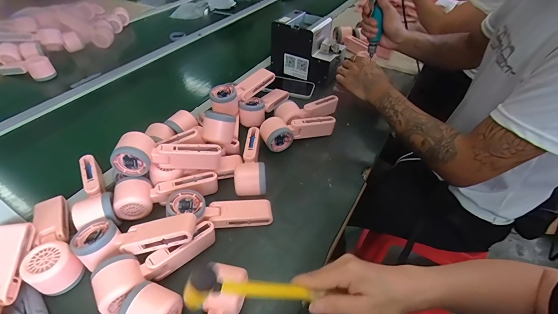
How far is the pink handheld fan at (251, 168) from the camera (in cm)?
56.4
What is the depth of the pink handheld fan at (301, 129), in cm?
63.4
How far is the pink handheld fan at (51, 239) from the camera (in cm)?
43.2
